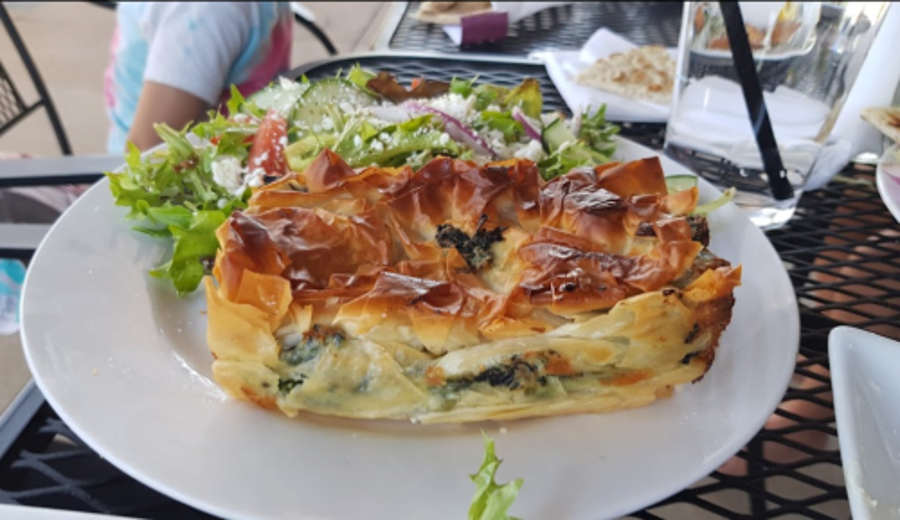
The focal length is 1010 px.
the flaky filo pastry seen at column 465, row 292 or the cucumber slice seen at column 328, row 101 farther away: the cucumber slice
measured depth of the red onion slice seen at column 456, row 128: 0.40 m
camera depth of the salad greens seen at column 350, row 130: 0.39 m
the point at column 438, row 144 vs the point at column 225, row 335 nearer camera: the point at column 225, row 335
